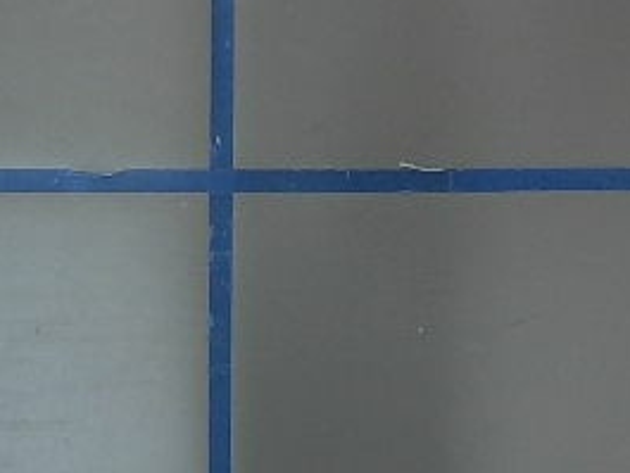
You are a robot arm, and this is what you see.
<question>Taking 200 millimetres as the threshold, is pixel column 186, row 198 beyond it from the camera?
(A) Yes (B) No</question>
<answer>A</answer>
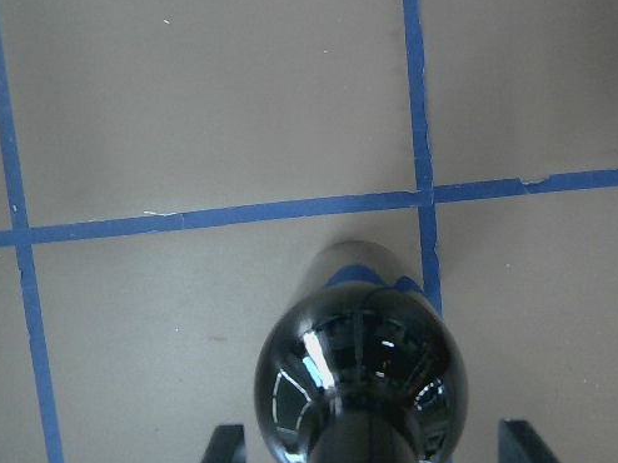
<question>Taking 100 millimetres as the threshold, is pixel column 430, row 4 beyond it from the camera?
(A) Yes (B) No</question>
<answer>A</answer>
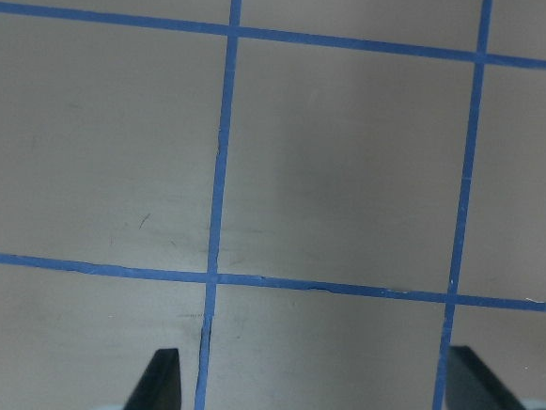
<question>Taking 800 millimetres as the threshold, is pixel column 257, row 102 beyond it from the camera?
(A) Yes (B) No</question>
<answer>B</answer>
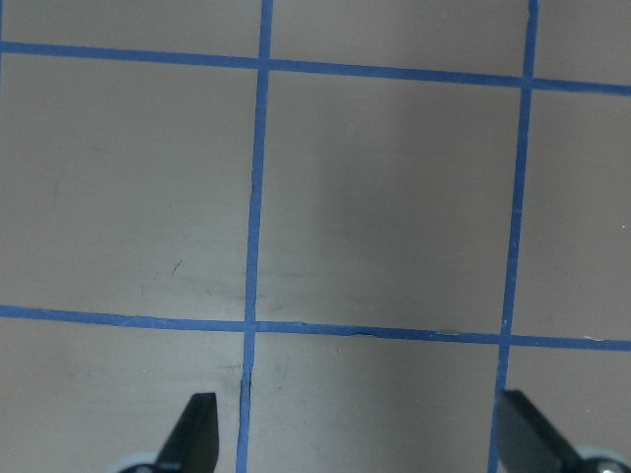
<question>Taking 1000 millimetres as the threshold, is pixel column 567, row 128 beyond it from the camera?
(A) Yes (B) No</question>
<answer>B</answer>
